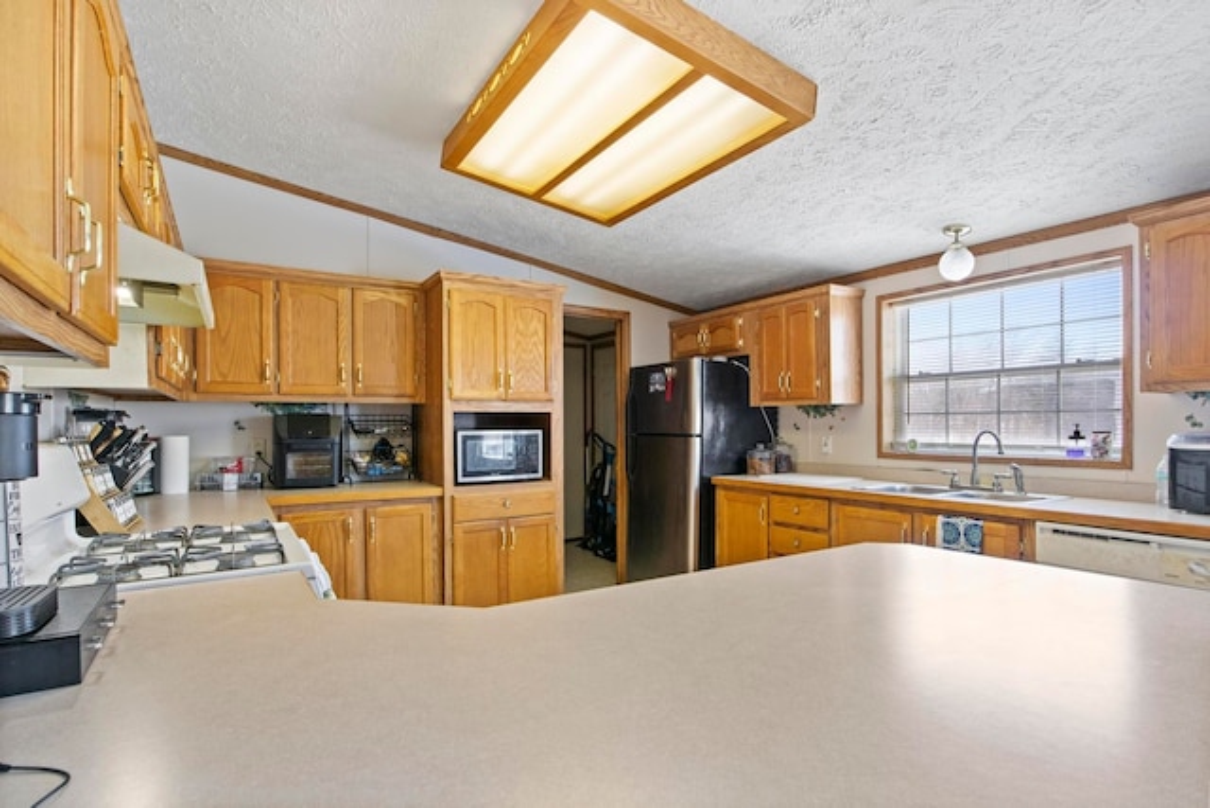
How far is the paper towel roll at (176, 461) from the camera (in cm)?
305.1
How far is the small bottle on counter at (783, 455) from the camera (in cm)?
403.1
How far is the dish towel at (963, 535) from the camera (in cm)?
252.9
